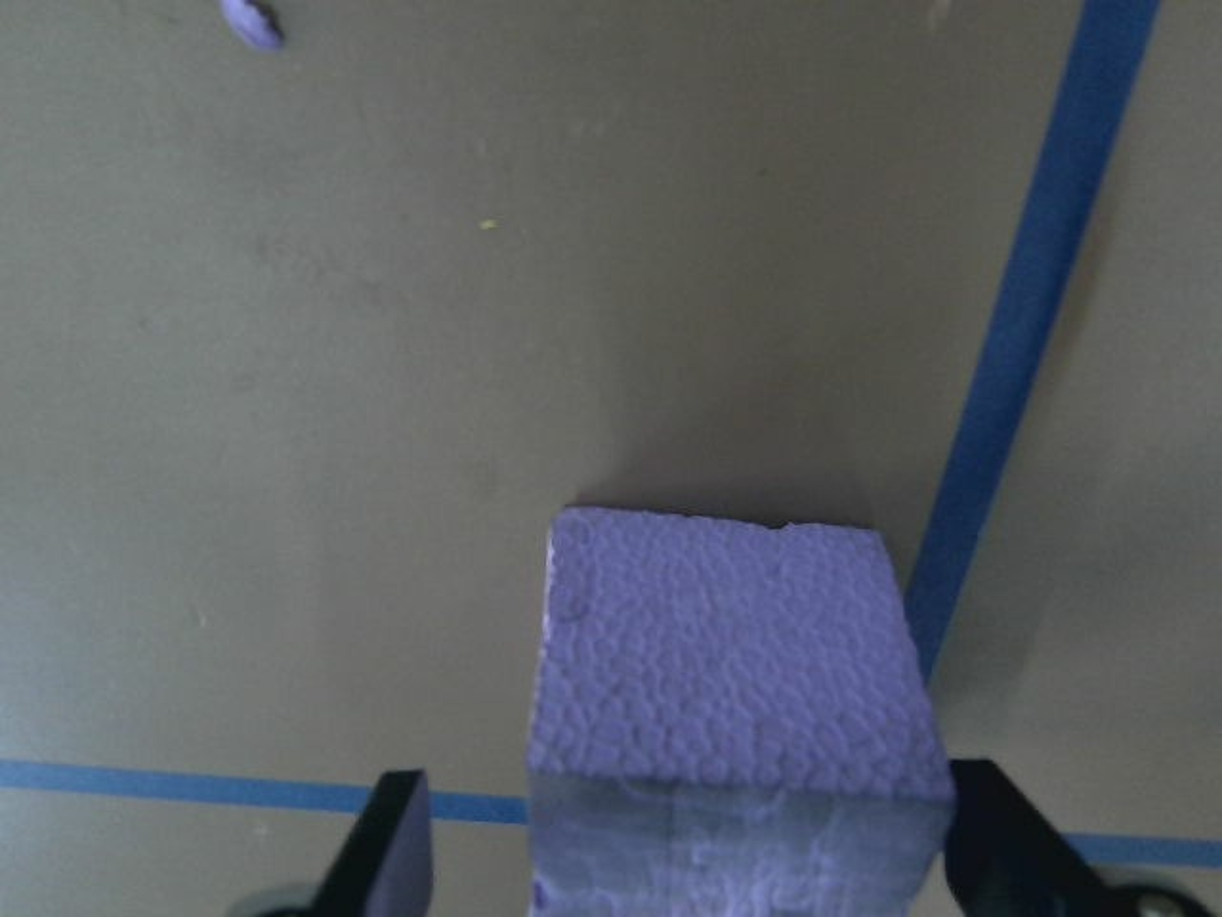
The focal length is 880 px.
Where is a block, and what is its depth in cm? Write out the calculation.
Position in the image: (736, 759)
Opposite edges: (533, 712), (930, 712)
Apparent size = 930 - 533 = 397 px
Real size: about 5.8 cm
Depth = focal length * real size / apparent size = 880 * 5.8 / 397 = 12.9 cm
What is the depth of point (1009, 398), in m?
0.151
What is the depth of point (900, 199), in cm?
13.4
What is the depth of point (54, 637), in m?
0.191
